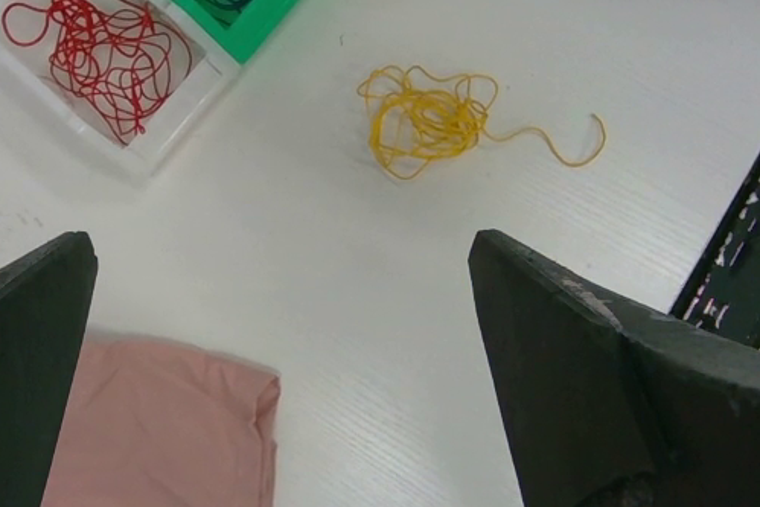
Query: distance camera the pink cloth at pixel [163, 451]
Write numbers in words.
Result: forty-eight centimetres
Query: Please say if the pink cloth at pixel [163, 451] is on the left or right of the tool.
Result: left
